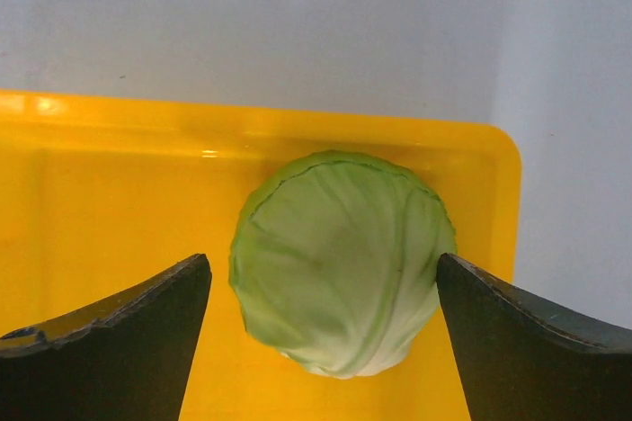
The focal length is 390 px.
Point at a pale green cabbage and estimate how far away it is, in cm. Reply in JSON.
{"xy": [341, 261], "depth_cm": 13.7}
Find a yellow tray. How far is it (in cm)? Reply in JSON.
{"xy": [75, 180], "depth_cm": 20.0}
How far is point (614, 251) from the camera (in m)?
0.25
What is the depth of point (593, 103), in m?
0.24
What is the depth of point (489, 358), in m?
0.10
